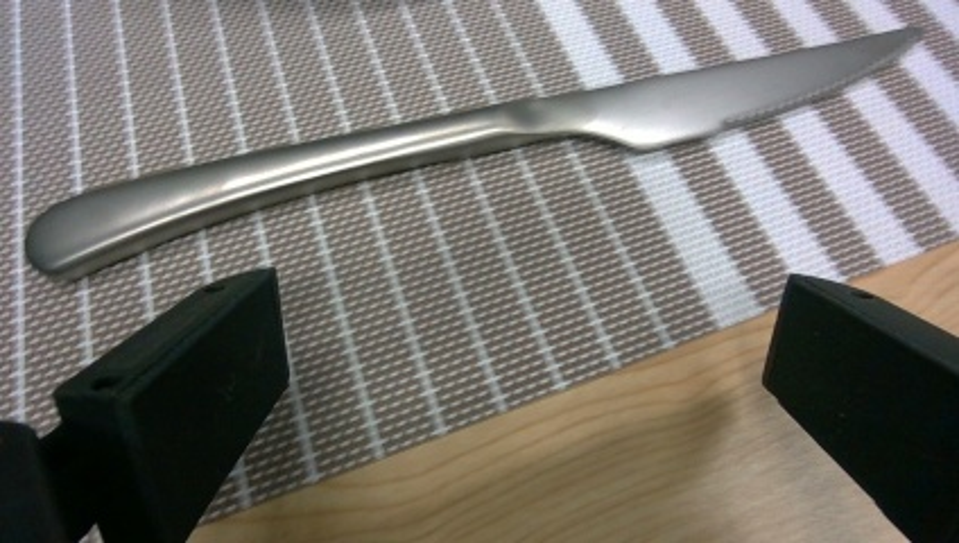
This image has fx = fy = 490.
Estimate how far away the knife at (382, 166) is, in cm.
12.2
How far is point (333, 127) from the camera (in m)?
0.12
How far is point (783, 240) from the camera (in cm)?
11.6
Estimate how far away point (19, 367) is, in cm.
9.9
